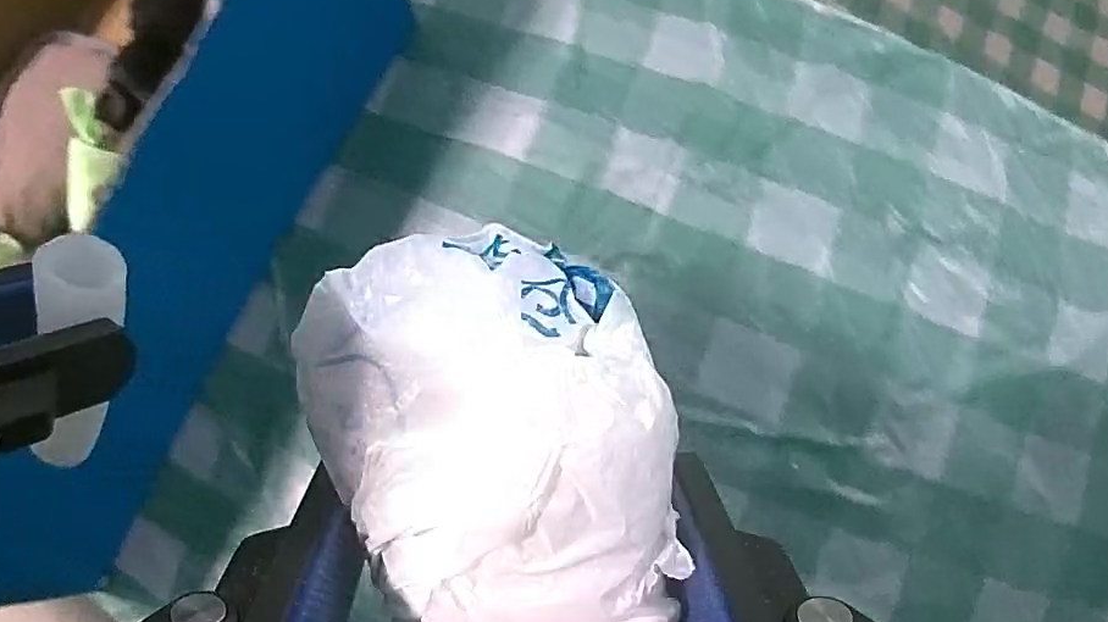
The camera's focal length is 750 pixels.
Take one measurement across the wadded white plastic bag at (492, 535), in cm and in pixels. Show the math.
Real size ≈ 4.1 cm
Opposite edges: (377, 586), (676, 454)
Apparent size = √((676 − 377)² + (586 − 454)²) = 327 px
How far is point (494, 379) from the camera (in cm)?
8.6
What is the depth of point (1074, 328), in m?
0.242
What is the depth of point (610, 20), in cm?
30.9
